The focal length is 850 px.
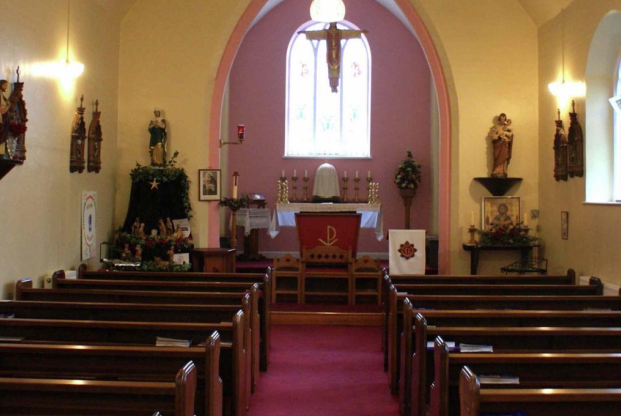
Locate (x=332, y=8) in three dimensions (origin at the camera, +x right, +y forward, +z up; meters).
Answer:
(0.27, 10.50, 2.50)

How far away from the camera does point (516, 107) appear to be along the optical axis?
9990mm

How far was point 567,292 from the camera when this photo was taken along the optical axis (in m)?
7.15

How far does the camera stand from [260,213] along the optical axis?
14.7m

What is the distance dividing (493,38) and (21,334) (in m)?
6.77

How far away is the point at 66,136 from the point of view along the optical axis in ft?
26.4

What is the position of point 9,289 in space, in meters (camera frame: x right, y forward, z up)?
(-2.36, 6.78, -0.63)

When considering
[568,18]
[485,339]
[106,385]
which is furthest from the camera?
[568,18]

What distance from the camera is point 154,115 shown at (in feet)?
32.6

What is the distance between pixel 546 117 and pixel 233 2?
12.8 feet

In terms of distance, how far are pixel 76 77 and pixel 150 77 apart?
180 centimetres

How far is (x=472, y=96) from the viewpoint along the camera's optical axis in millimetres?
9953

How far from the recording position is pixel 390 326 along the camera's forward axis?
686 centimetres

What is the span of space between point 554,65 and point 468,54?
113cm

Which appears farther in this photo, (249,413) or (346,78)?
(346,78)

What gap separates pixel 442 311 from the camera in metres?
5.55

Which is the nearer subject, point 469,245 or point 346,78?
point 469,245

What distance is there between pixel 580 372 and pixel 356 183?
11.1m

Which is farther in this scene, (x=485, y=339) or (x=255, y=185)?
(x=255, y=185)

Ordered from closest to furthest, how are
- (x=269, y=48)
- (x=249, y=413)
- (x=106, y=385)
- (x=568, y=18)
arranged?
(x=106, y=385) → (x=249, y=413) → (x=568, y=18) → (x=269, y=48)

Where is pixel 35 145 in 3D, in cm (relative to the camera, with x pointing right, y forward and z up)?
(-232, 719, 53)

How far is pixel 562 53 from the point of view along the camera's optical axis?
8.94 m

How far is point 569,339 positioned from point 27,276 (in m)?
4.41
